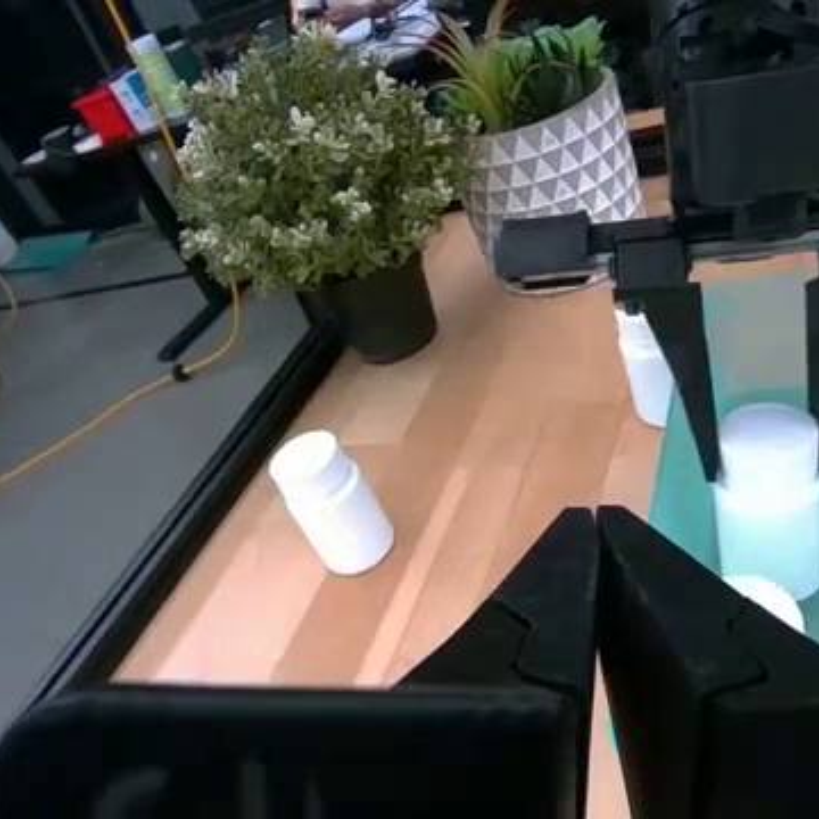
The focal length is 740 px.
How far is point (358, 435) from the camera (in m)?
0.49
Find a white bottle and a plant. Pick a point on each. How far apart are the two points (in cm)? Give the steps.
White bottle: pixel (337, 513), depth ~ 36.9 cm
Plant: pixel (324, 162), depth ~ 42.4 cm
Gap in the image plane ~ 19.6 cm
Depth gap = 42.4 - 36.9 = 5.5 cm
Total distance = sqrt(gap in the image plane**2 + depth gap**2) = sqrt(19.6**2 + 5.5**2) = 20.4 cm
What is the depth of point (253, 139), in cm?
42.6
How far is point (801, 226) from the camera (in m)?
0.26
